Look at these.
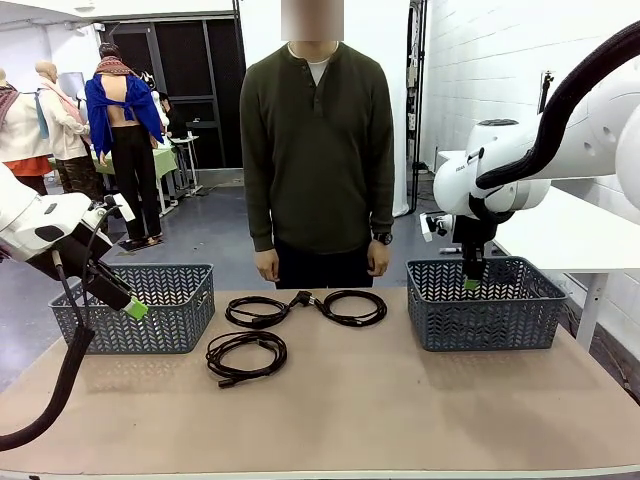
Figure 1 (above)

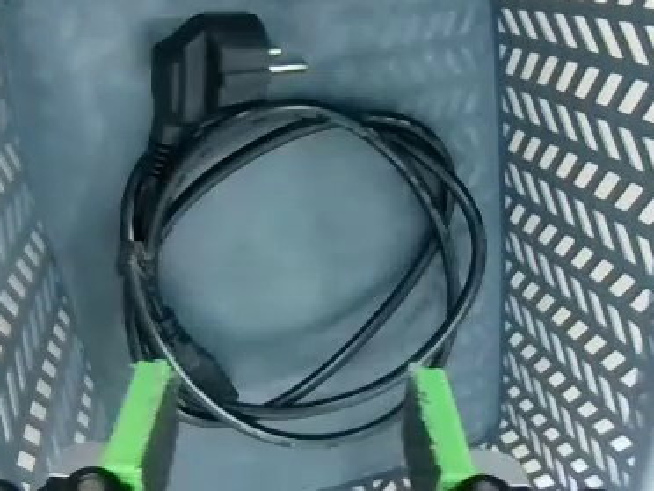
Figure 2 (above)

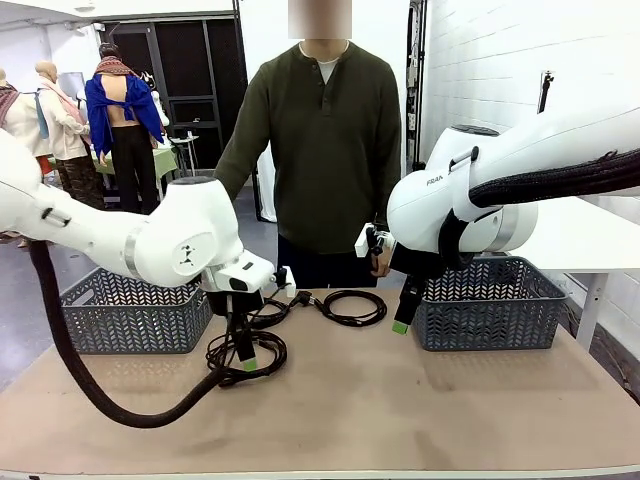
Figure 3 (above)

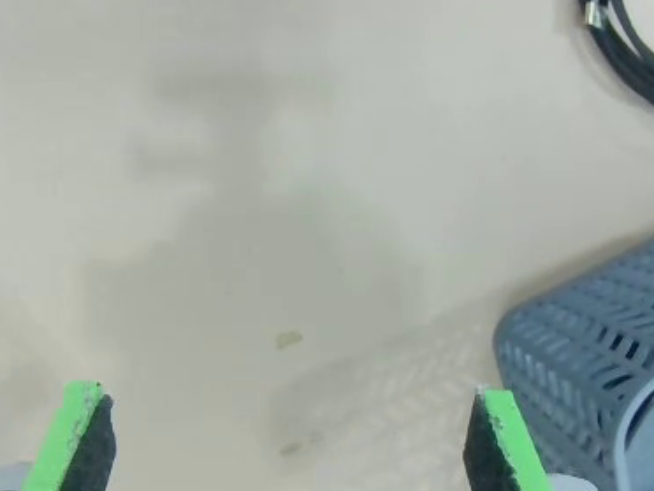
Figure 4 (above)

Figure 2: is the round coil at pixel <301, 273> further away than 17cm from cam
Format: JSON {"value": true}
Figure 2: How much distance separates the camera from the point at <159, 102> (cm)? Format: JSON {"value_cm": 22.4}
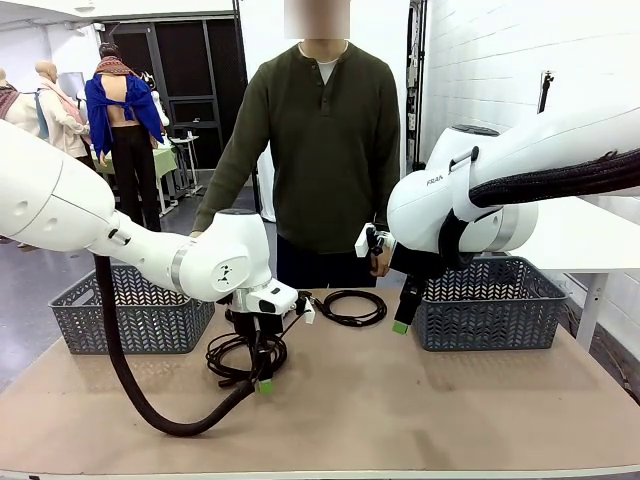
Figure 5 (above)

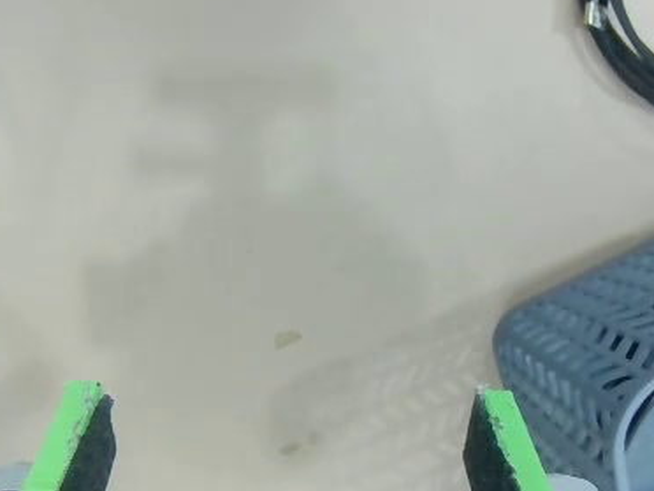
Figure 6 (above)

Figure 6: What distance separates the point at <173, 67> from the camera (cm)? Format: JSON {"value_cm": 27.3}
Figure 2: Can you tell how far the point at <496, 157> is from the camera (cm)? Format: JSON {"value_cm": 28.3}
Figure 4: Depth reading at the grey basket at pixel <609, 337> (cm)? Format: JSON {"value_cm": 25.1}
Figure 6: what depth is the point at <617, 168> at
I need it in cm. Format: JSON {"value_cm": 32.3}
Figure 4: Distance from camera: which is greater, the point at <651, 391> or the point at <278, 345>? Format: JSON {"value": "point at <278, 345>"}
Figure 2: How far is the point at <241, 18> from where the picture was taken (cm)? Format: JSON {"value_cm": 21.0}
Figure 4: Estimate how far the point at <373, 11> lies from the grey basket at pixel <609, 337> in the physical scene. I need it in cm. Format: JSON {"value_cm": 18.1}
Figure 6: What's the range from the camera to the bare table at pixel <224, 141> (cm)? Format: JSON {"value_cm": 28.3}
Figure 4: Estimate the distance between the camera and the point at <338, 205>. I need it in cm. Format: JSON {"value_cm": 29.8}
